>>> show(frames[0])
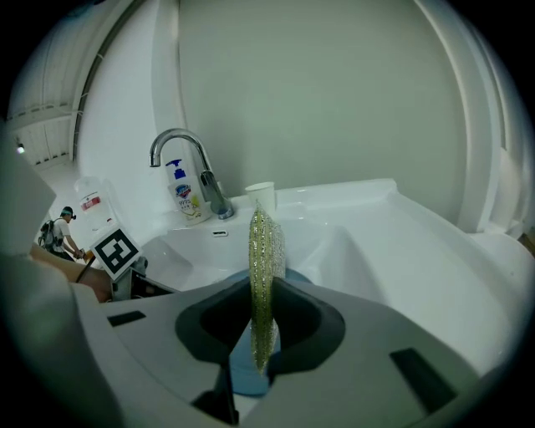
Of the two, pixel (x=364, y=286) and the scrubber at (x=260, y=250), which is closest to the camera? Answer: the scrubber at (x=260, y=250)
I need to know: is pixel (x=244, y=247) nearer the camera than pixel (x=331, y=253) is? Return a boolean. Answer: false
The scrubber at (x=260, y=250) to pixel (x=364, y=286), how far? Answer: about 0.155 metres
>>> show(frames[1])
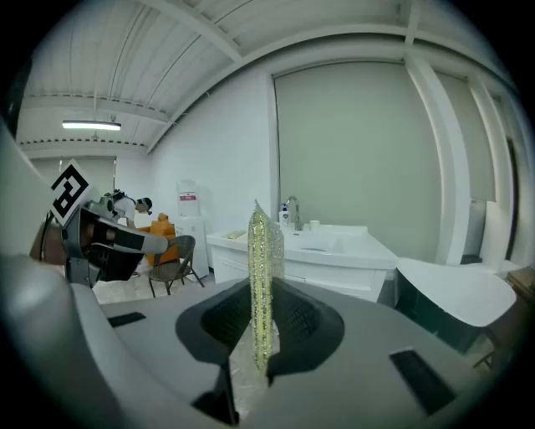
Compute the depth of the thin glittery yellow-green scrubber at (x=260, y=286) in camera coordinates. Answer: about 0.085 metres
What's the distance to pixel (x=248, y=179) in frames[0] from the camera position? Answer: about 0.511 metres
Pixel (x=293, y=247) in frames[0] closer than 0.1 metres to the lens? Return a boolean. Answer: false
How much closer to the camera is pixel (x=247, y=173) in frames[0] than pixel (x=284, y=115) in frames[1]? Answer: 0.584 metres
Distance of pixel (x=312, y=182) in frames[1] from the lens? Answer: about 1.053 metres
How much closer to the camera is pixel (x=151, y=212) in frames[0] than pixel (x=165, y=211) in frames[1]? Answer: 1.652 metres
